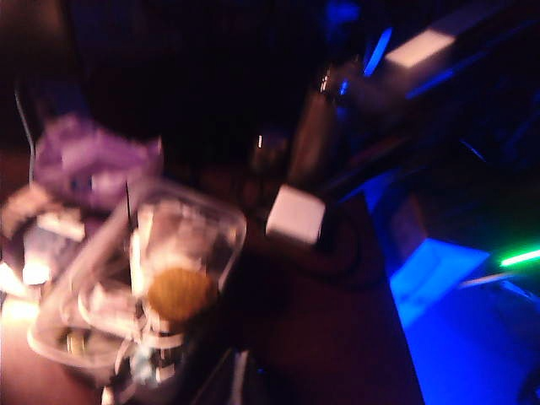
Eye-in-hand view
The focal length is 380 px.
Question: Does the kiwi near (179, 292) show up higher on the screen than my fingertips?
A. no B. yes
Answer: B.

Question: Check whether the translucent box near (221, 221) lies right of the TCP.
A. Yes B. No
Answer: B.

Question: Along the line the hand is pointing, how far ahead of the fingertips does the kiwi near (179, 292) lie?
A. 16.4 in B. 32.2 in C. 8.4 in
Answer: C.

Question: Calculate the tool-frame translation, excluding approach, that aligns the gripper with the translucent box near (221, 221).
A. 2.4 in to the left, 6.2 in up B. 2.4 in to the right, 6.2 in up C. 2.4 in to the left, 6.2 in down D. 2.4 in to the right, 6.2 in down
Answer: C.

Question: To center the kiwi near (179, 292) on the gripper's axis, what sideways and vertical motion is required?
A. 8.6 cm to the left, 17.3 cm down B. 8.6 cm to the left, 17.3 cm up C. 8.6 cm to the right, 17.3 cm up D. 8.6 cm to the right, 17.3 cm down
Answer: A.

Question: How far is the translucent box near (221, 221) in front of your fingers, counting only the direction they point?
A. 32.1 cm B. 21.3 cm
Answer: A.

